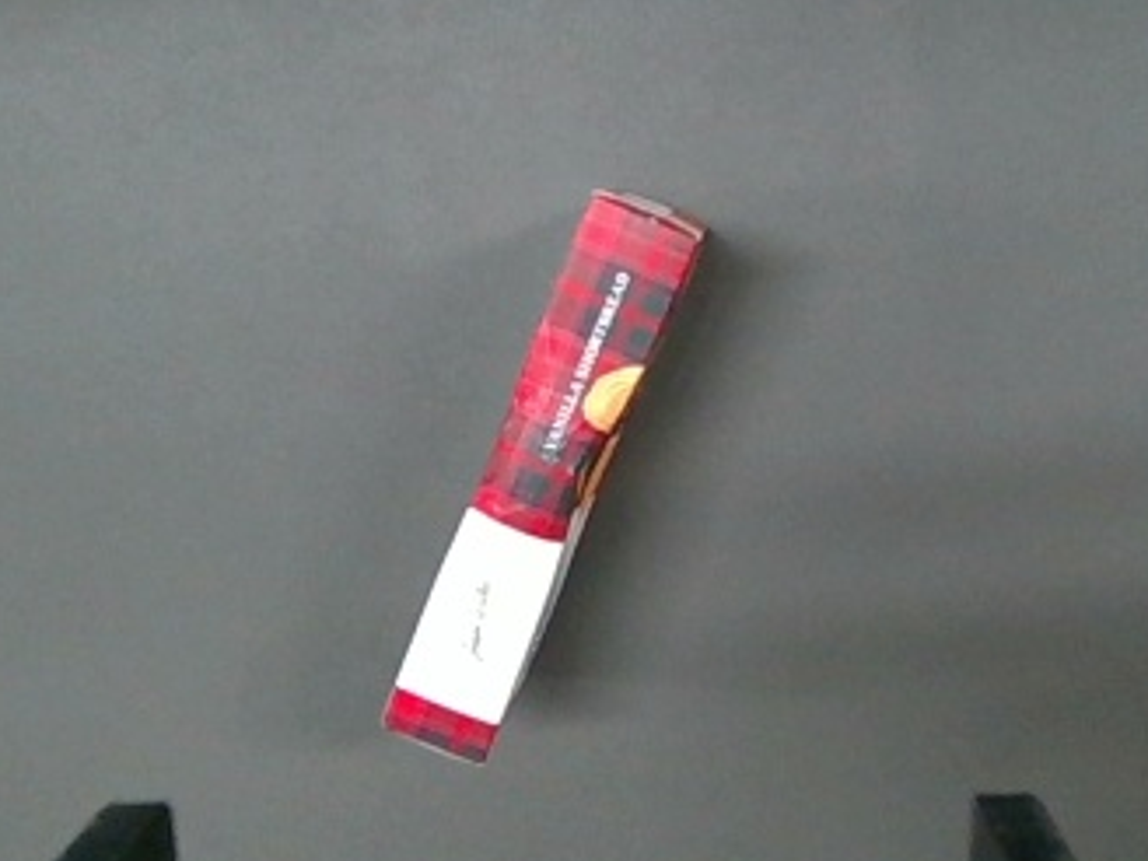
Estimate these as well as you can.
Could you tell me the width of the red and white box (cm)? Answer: 3.9
